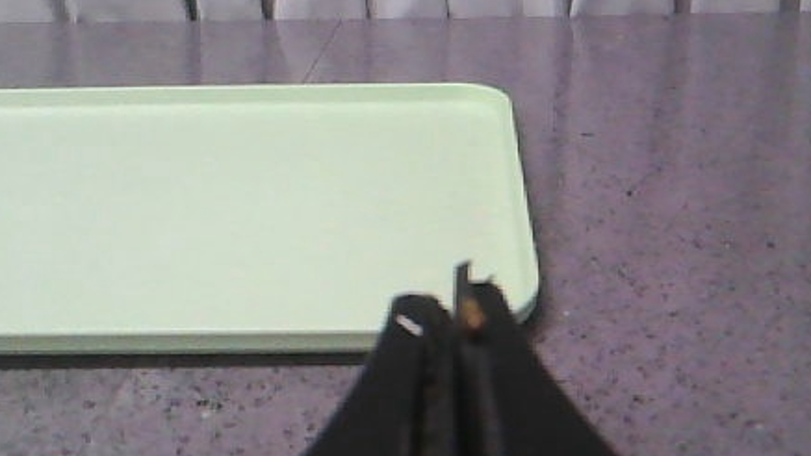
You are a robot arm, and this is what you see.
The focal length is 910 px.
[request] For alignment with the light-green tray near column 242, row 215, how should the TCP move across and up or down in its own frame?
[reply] left by 3.5 inches, down by 4.6 inches
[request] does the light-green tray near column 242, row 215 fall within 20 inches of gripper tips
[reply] yes
